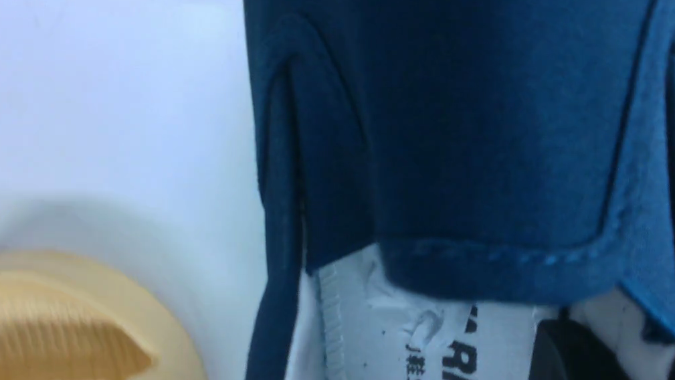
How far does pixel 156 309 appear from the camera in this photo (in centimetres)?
24.3

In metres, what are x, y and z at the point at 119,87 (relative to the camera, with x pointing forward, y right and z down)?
(0.258, -0.092, -0.043)

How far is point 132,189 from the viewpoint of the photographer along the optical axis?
0.258 m

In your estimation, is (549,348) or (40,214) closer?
(549,348)

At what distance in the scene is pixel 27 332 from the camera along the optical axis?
228 millimetres

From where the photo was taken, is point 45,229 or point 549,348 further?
point 45,229

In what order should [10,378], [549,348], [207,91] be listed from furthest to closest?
[207,91]
[10,378]
[549,348]

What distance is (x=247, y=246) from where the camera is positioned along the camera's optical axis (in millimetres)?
259

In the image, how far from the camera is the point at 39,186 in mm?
258

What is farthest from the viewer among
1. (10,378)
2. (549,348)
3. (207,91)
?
(207,91)

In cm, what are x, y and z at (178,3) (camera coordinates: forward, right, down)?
(25.9, -6.6, -7.8)

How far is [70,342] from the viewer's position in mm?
228

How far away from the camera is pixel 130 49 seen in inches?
10.17

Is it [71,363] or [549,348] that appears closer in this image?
[549,348]

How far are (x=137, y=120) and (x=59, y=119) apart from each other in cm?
3.2

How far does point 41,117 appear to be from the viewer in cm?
25.7

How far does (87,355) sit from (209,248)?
63 millimetres

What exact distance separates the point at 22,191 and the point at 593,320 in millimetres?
237

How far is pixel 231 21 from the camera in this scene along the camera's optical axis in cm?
25.9

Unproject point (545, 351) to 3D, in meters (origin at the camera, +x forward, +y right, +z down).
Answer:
(0.107, 0.037, 0.029)

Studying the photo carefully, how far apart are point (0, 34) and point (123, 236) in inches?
3.85

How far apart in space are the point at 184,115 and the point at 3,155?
0.077 m

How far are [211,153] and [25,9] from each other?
0.096 m
